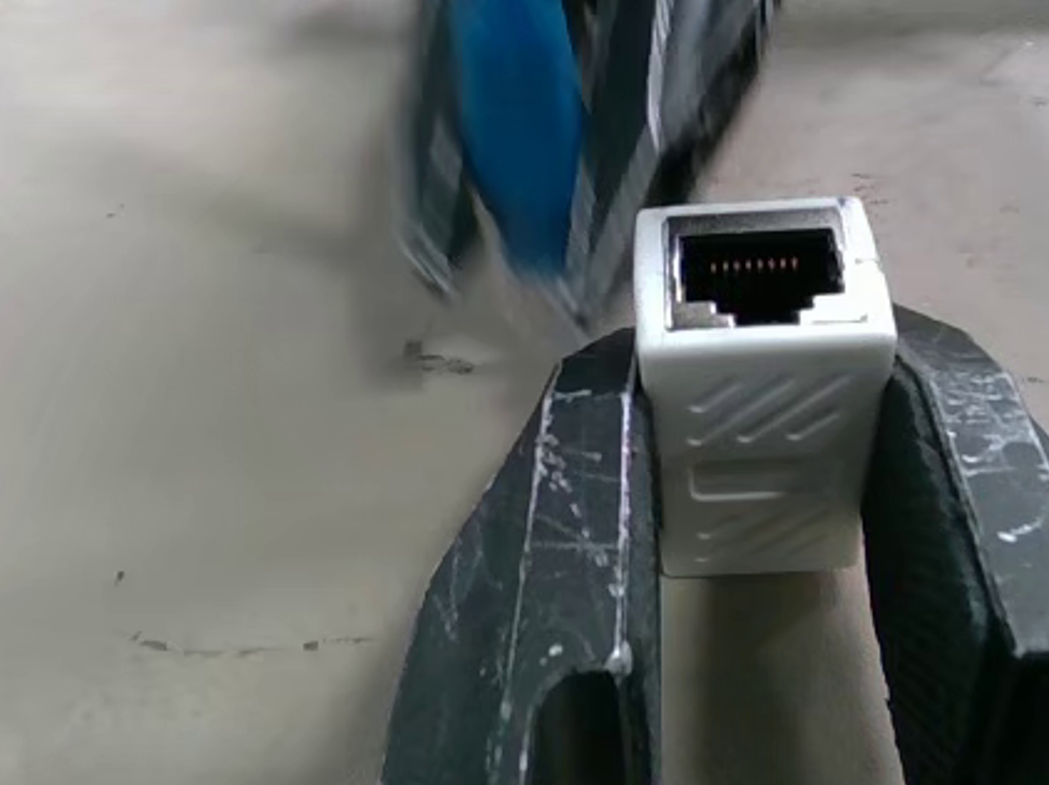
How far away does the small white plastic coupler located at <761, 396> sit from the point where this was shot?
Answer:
Roughly 78 millimetres from the viewpoint.
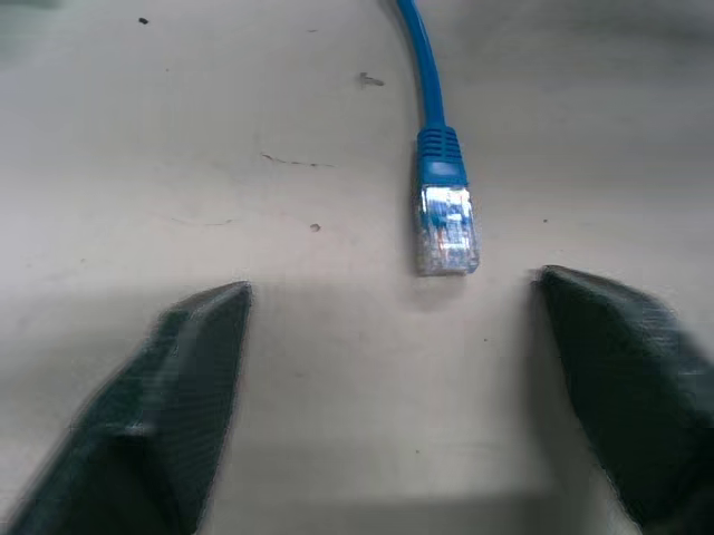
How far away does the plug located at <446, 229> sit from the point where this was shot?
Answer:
Roughly 103 millimetres from the viewpoint.
